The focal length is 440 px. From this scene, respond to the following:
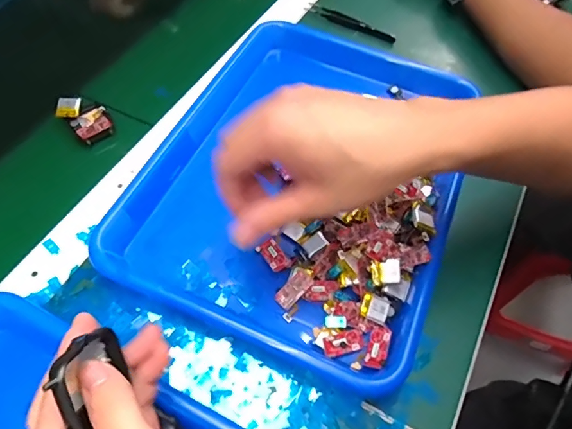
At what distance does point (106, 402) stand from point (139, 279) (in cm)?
13.9

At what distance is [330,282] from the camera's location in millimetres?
346

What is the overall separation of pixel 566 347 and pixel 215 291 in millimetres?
882

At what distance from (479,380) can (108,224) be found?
40.77 inches

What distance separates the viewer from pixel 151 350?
235mm

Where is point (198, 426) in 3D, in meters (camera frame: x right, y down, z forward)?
(-0.054, 0.130, 0.273)

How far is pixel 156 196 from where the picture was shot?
0.374 metres

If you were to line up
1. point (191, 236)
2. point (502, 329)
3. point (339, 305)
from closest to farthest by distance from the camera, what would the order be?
point (339, 305) → point (191, 236) → point (502, 329)

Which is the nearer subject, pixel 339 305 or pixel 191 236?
pixel 339 305

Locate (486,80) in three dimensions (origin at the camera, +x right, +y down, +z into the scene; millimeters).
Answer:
(234, -156, 518)

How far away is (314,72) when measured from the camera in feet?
1.618

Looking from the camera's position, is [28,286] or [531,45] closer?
[28,286]

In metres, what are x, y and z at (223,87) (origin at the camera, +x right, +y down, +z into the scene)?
(-0.061, -0.123, 0.430)

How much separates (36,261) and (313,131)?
0.252m

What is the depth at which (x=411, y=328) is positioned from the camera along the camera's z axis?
0.318 metres

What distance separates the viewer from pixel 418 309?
0.323 m

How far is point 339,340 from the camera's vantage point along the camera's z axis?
31.9 cm

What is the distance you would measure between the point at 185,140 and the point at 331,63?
0.621 ft

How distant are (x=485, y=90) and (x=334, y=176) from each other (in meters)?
0.365

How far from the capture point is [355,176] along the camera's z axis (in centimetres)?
24.1

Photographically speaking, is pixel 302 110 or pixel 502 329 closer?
pixel 302 110

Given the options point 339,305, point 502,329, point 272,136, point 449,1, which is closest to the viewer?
point 272,136

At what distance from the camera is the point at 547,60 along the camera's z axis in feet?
1.529
